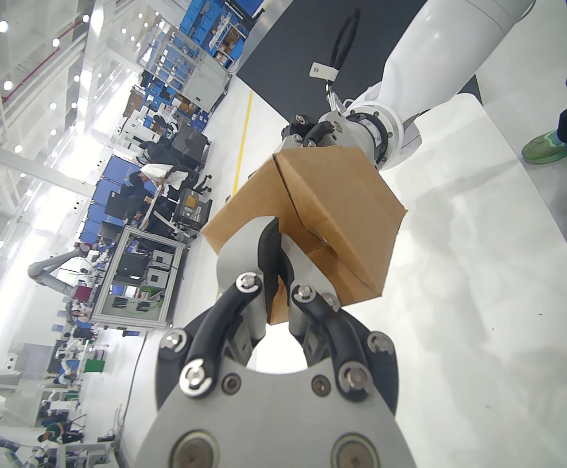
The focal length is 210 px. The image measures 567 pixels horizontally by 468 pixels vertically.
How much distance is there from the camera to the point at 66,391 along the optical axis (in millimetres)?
4554

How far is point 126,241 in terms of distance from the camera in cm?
278.0

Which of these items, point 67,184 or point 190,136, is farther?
point 67,184

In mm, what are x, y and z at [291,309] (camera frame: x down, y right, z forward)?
(30, 6, 87)

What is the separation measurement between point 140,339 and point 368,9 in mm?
4660

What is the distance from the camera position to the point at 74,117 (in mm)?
5253

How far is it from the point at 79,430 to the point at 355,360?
7.43 m

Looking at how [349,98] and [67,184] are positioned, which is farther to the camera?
[67,184]

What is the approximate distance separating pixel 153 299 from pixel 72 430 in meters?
4.76

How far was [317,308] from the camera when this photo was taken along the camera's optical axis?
0.08 metres

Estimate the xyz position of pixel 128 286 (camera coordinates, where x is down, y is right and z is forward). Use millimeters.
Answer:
(745, -2197, 3064)

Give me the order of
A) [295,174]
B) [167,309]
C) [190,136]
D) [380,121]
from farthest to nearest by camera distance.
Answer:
[190,136], [167,309], [380,121], [295,174]

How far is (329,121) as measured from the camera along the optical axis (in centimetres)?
16.9

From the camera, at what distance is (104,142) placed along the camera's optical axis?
211.34 inches

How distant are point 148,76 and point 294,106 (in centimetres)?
588.9

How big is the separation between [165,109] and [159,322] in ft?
15.88

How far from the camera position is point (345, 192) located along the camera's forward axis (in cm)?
12.1

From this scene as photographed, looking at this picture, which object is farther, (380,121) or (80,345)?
(80,345)

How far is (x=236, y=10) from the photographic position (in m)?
4.43

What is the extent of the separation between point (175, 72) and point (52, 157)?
3828mm

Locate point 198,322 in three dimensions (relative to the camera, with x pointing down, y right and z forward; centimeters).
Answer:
(3.3, -3.0, 8.0)

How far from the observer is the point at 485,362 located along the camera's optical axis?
24.8 cm

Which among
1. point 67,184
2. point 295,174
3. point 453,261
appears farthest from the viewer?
point 67,184
